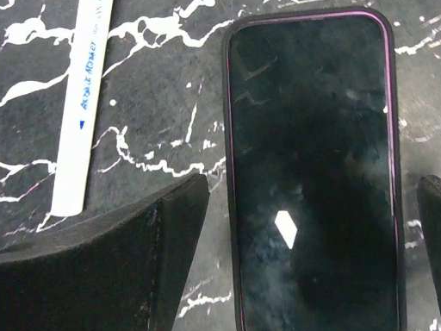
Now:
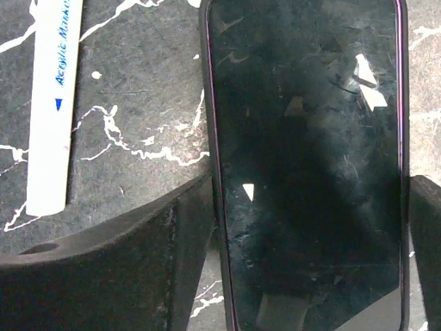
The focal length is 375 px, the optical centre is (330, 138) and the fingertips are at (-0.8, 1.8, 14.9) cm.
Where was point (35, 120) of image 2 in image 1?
[63, 139]
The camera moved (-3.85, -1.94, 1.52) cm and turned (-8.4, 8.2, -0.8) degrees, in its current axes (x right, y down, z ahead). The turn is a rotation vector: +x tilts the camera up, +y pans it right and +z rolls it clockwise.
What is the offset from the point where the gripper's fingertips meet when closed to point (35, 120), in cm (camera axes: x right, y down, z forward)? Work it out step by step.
Match in image 1: (63, 139)
Lens distortion: small
With the camera's turn undone = (63, 139) rotated by (8.4, -8.2, 0.8) degrees = (-31, 75)
Parallax in x = -31 − 35 = -66 px
Pixels from centre = -31 − 330 = -361 px
Depth = (focal length × move right − pixels from centre × move ahead) / parallax = (375 × (-3.85) − (-361) × 1.52) / (-66) = (-1443.75 − (-548.72)) / (-66) = -895.03 / (-66) = 13.6 cm
Right of the camera ≈ -10.9 cm
Down from the camera ≈ -0.7 cm
Offset = (right, down, depth) − fingertips = (-10.9, -0.7, 13.6) − (-0.8, 1.8, 14.9) = (-10.1, -2.5, -1.3) cm
Between the fingers? no
